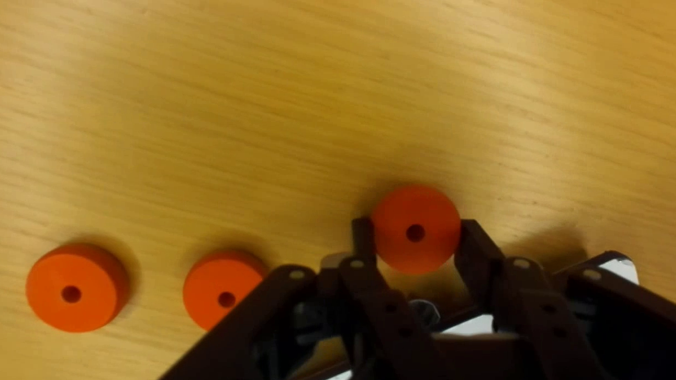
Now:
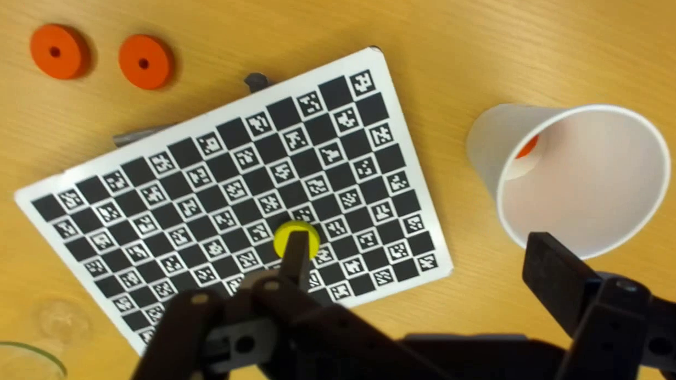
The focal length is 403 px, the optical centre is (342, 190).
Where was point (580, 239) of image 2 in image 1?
out of view
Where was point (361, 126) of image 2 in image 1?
hidden
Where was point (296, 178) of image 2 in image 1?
out of view
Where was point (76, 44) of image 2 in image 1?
[110, 280]
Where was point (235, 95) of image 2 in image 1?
hidden
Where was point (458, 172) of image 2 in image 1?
out of view
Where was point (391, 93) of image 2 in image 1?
hidden
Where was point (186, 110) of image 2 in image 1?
hidden
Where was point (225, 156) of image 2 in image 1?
out of view
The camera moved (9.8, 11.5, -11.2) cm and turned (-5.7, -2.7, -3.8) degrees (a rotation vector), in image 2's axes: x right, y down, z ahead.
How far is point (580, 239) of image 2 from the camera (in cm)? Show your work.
Same point in image 1: out of view, so can't triangulate
Depth: about 24.0 cm
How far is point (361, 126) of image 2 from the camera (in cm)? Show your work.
Same point in image 1: hidden, so can't triangulate
Depth: about 29.3 cm
